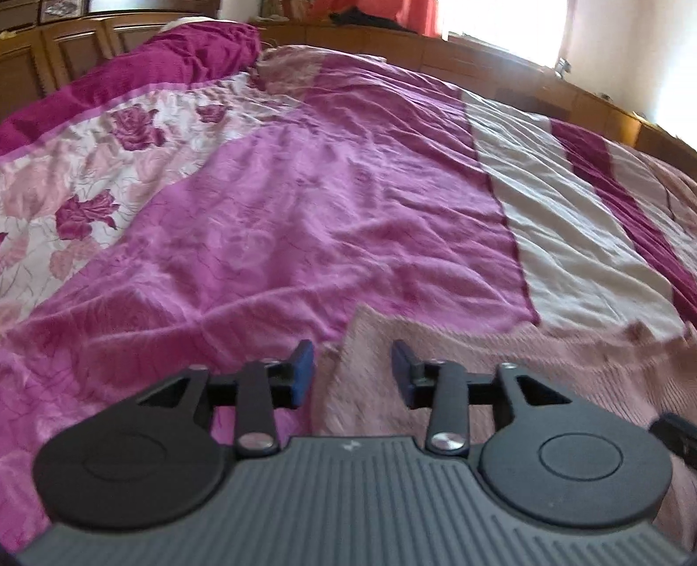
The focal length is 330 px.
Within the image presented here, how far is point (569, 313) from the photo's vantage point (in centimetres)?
27.4

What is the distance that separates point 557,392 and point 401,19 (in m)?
2.475

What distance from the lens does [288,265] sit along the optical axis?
0.267 meters

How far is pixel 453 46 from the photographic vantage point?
1.657m

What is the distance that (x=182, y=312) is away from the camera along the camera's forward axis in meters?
0.220

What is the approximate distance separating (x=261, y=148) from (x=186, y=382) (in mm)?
451

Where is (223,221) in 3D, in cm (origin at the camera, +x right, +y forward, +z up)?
(-12.6, 31.0, 6.1)

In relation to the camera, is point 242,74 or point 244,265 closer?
point 244,265

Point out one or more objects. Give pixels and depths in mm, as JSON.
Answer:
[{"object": "quilt", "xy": [303, 208], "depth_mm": 326}]

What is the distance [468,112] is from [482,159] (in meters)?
0.268

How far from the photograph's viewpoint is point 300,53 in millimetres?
866

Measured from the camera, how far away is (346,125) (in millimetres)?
598

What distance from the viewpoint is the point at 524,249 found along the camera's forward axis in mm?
341

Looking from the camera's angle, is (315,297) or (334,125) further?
(334,125)

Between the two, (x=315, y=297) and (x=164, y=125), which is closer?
(x=315, y=297)

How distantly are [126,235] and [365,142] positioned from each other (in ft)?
1.371

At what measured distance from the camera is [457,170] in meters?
0.495

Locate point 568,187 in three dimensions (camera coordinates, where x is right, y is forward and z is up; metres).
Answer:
(0.420, 0.503, 0.176)
